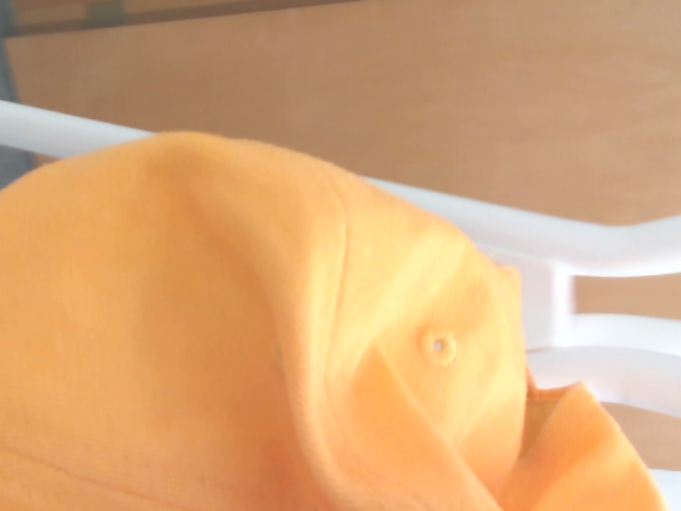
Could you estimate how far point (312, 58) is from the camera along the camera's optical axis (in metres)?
1.596

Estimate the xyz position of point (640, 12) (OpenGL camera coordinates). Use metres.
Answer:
(0.467, 0.380, -1.431)

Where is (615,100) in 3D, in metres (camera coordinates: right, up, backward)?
(0.447, 0.252, -1.490)

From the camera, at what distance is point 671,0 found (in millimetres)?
1414

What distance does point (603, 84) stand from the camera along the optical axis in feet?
4.873

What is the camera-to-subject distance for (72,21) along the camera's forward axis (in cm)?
175.9

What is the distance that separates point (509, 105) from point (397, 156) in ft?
0.710

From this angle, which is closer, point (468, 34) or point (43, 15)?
point (468, 34)

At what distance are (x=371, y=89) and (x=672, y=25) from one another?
1.616 ft

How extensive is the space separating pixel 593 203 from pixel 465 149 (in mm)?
236

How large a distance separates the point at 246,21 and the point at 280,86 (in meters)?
0.129

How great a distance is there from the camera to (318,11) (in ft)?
5.142

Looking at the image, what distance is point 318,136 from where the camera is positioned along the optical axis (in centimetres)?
164.3

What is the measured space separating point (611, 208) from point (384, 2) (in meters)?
0.524

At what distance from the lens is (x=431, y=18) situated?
1523 mm

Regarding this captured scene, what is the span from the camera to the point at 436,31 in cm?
152.8

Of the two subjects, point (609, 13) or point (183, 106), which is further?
point (183, 106)

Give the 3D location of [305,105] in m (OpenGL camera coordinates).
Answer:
(-0.064, 0.275, -1.627)

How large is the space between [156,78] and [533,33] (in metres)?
0.696

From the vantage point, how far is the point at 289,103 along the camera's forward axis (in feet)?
5.355
